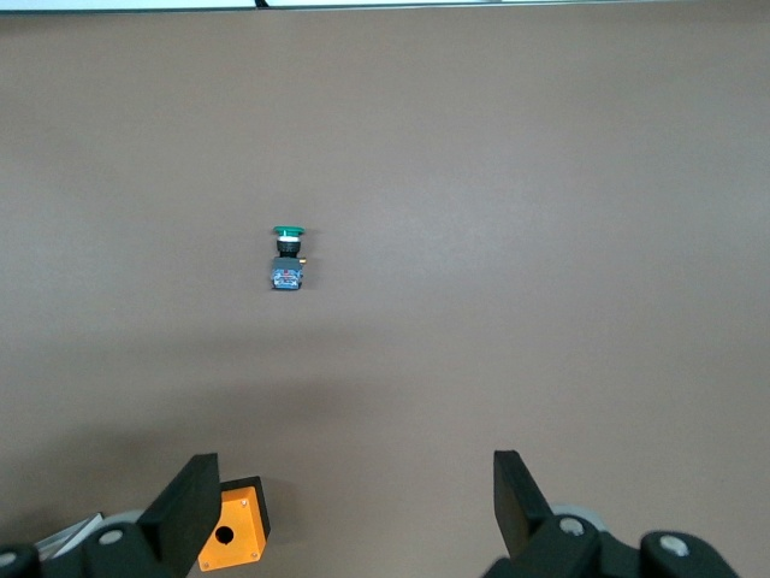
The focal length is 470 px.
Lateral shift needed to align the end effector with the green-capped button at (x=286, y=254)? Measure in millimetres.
Just about 110 millimetres left.
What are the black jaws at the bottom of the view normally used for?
Gripping and picking up objects.
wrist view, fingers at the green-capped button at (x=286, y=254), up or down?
Shift up, then it points at the green-capped button at (x=286, y=254).
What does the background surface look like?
It is a plain, smooth, greyish-beige surface with some soft shadows.
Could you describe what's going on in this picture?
A small part with a green cap and a blue body lies on a plain surface. Dark gripper fingers reach in from the bottom corners, and an orange block with a dark hole sits beside the left one. A bright strip runs along the top edge.
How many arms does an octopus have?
An octopus has eight arms.
